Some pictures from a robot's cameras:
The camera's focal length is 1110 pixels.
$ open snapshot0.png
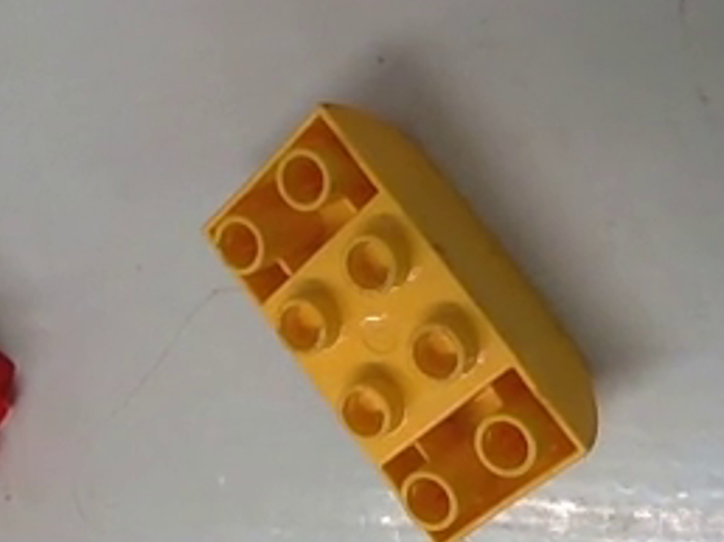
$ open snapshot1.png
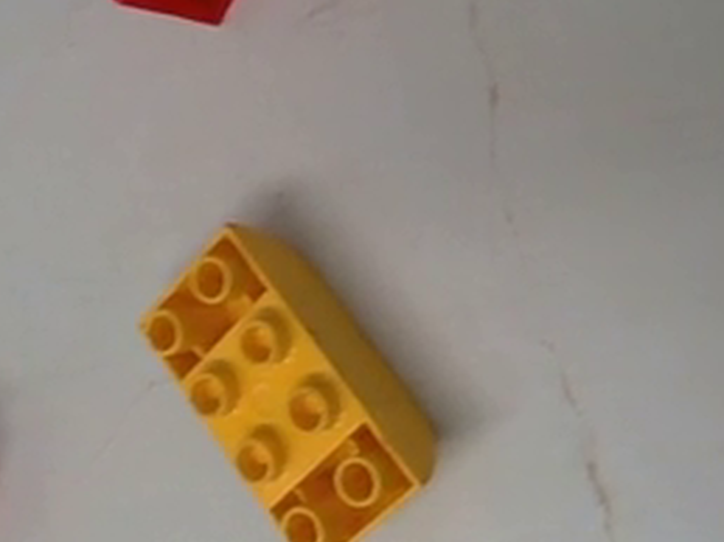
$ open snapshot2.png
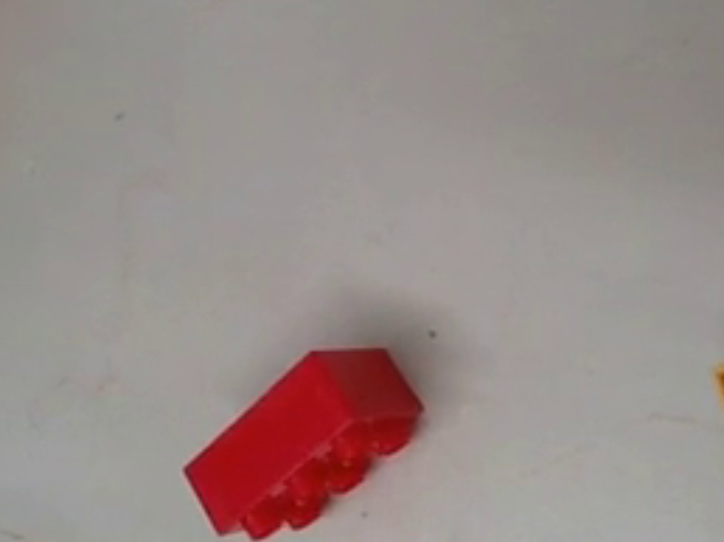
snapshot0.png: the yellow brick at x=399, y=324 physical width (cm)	3.6
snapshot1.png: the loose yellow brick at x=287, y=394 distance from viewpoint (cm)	20.9
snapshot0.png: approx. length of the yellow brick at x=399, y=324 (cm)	6.2
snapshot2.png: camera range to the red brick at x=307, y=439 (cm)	24.5
